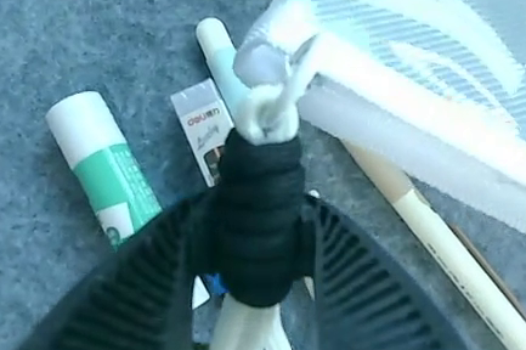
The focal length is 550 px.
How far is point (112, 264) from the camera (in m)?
0.096
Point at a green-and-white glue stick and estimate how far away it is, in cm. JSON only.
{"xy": [107, 173], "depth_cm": 17.5}
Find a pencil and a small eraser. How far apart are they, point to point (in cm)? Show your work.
Pencil: pixel (451, 259), depth: about 18.2 cm
Small eraser: pixel (203, 126), depth: about 18.3 cm
Gap in the image plane: about 9.3 cm
Depth gap = 18.3 - 18.2 = 0.1 cm
Straight-line distance = sqrt(gap in the image plane^2 + depth gap^2) = sqrt(9.3^2 + 0.1^2) = 9.3 cm
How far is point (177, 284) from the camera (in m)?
0.095
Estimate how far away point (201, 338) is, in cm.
17.9
